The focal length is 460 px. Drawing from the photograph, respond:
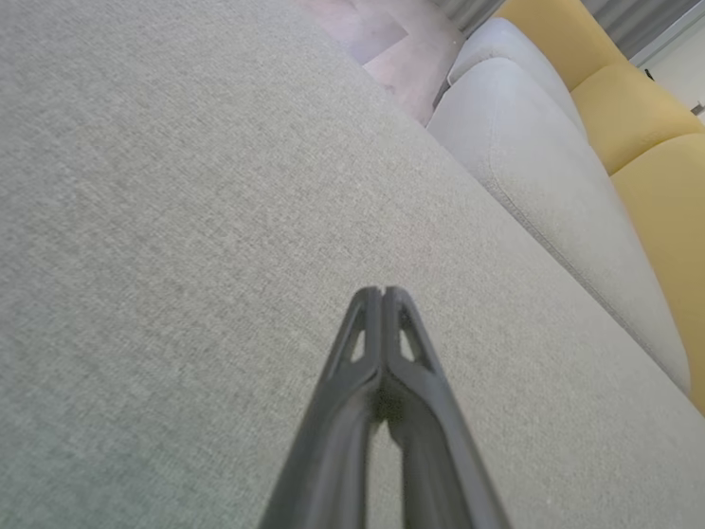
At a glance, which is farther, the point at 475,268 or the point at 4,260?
the point at 475,268

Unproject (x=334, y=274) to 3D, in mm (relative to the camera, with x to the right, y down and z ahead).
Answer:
(-7, 4, 204)

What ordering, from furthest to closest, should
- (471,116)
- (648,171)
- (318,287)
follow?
(648,171) > (471,116) > (318,287)

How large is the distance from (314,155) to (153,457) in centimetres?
16.4

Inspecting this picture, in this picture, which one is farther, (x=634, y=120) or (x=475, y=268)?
(x=634, y=120)

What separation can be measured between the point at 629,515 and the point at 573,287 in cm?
22.6

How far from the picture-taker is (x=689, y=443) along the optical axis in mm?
377

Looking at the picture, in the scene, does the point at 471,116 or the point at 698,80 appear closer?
the point at 471,116

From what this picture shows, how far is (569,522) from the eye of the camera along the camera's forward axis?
0.702 ft

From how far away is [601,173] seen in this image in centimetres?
119.7

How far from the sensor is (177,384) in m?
0.141

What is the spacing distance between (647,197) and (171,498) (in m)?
1.511

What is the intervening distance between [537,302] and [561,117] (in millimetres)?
1130

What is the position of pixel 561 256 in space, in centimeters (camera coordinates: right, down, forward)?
(29.7, -1.2, 63.9)

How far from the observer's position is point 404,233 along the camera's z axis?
0.259 m

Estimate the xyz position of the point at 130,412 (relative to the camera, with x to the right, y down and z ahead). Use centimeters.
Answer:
(-6.1, 4.1, 13.0)

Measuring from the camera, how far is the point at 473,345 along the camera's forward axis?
241 mm

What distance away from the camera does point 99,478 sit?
11.9cm

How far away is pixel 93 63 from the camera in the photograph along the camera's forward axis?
187 millimetres

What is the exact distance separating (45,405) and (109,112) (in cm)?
11.1

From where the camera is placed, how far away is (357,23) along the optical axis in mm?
1745

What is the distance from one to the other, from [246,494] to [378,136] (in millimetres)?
241

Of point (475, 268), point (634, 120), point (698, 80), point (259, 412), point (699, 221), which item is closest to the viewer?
point (259, 412)
